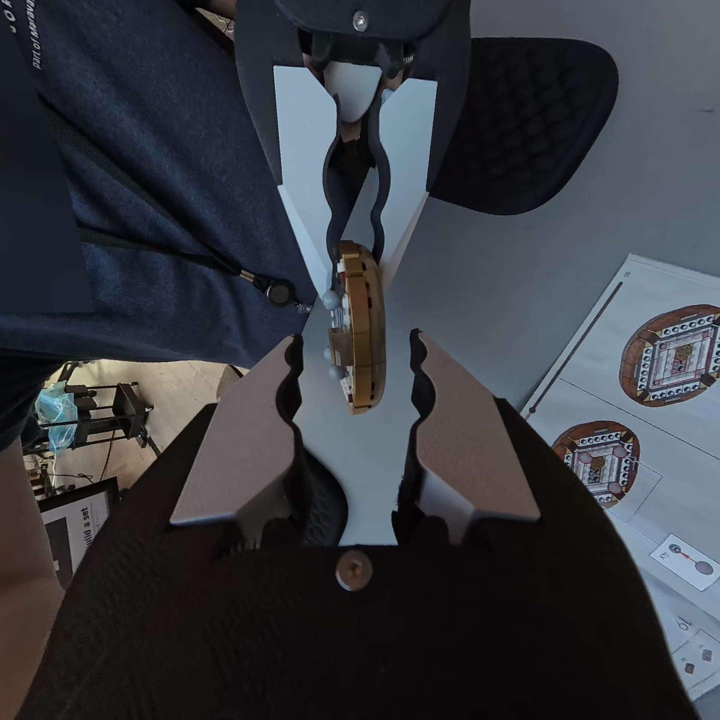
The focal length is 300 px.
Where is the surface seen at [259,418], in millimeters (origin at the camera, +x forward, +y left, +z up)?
(86, 28, -17)

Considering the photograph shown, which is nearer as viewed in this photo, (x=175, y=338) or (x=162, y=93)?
(x=162, y=93)

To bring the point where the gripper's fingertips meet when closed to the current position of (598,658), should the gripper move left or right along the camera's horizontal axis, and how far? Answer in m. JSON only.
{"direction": "right", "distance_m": 0.034}

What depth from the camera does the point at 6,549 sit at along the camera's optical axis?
21.0 cm

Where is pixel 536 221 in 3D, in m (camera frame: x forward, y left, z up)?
(0.254, -0.148, 0.116)

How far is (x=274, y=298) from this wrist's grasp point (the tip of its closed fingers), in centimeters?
23.0

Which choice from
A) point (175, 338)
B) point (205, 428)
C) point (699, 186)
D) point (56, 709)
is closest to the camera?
point (56, 709)

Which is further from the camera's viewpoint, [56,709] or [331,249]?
[331,249]

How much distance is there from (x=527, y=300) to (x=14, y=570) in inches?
16.86

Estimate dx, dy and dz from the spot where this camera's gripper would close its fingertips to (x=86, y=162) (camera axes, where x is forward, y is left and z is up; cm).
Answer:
(8.7, 21.6, 14.4)

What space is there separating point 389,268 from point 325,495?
296mm

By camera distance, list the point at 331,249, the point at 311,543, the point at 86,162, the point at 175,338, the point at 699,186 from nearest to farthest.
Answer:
the point at 331,249
the point at 699,186
the point at 86,162
the point at 175,338
the point at 311,543

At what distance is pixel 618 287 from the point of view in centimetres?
22.3

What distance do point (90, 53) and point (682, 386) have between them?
475 mm

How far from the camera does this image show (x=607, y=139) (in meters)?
0.227

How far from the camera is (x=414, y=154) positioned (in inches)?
5.39

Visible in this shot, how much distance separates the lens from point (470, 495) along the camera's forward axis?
65 millimetres

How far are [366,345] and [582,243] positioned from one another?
0.706 ft

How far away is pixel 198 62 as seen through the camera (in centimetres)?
25.7

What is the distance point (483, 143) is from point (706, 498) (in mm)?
305

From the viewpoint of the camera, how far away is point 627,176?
0.724 feet

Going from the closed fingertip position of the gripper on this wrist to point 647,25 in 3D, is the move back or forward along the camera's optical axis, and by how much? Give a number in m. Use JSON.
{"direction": "forward", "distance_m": 0.062}

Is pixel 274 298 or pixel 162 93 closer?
pixel 162 93

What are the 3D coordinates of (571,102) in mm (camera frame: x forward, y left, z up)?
(225, -157, 192)

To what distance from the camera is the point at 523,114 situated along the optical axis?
9.54 inches

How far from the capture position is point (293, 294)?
1.189 feet

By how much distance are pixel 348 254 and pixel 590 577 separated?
0.133m
